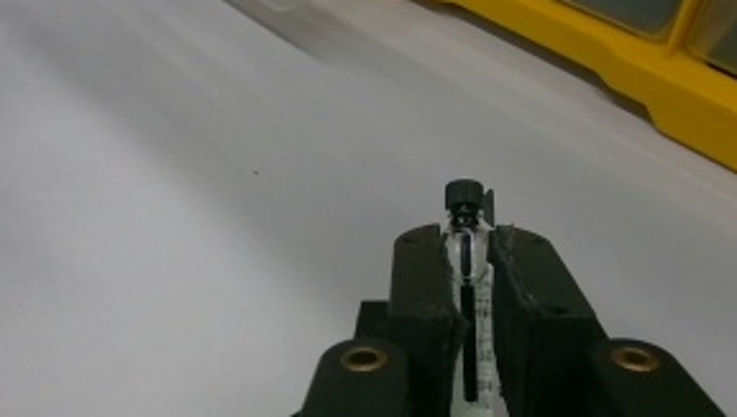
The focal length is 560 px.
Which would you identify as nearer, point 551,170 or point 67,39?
point 551,170

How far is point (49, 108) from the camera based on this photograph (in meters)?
0.25

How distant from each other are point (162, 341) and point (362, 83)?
0.13m

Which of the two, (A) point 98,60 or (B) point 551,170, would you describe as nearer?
(B) point 551,170

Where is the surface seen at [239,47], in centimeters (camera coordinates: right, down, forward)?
(-5.8, -7.3, 26.4)

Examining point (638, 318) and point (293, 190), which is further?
point (293, 190)

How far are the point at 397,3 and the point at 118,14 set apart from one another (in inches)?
5.36

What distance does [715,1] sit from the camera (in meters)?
0.18

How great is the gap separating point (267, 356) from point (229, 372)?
1.1 centimetres

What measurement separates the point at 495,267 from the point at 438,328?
1.9 cm

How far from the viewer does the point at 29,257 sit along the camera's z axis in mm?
197

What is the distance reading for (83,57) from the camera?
10.55 inches

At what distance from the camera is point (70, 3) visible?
0.30 metres

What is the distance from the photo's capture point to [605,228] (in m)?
0.18

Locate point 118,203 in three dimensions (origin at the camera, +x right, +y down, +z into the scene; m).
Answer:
(-0.089, -0.001, 0.209)

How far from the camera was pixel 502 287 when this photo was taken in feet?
0.27

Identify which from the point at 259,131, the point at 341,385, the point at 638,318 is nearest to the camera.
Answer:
the point at 341,385

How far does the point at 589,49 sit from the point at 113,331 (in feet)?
0.64

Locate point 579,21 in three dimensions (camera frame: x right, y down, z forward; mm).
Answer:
(83, -73, 215)

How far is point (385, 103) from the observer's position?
23.0 cm

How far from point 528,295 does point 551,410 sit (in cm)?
1.6

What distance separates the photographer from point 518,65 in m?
0.24

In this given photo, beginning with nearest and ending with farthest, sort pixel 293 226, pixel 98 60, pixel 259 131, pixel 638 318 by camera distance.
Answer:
1. pixel 638 318
2. pixel 293 226
3. pixel 259 131
4. pixel 98 60
